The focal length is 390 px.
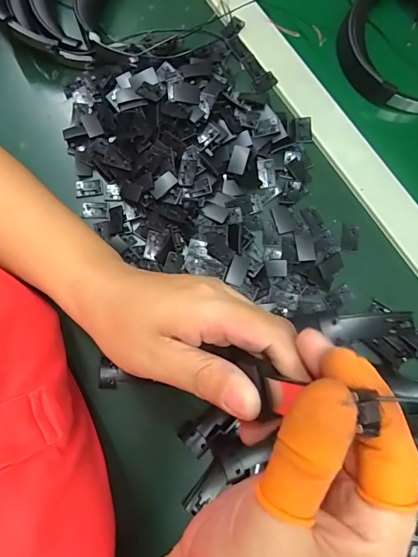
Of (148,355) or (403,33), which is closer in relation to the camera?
(148,355)

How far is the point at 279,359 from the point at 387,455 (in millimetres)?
52

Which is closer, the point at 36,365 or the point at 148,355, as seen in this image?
the point at 148,355

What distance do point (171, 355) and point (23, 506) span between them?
3.79 inches

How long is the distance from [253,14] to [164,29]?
93 millimetres

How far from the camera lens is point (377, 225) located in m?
0.38

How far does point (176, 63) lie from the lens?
36.4 cm

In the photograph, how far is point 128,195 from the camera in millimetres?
350

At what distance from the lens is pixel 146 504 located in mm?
304

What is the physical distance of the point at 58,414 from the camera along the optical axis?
0.23 m

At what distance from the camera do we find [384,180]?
370 millimetres

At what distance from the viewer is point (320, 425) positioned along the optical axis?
0.483 ft

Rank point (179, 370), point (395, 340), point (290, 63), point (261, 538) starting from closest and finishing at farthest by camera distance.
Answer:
1. point (261, 538)
2. point (179, 370)
3. point (395, 340)
4. point (290, 63)

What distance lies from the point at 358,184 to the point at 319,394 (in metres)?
0.28

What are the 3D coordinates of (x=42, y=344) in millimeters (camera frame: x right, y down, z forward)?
(-100, 39, 234)

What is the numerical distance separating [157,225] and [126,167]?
0.201 feet

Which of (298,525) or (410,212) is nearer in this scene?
(298,525)

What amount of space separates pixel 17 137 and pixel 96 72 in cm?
10.3

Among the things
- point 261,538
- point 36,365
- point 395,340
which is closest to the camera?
point 261,538

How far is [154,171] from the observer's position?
35.0 centimetres

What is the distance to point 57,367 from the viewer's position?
9.45 inches

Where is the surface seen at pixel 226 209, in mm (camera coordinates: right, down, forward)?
(15, -62, 347)

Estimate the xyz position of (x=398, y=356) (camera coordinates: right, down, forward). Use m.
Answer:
(0.157, 0.064, 0.347)
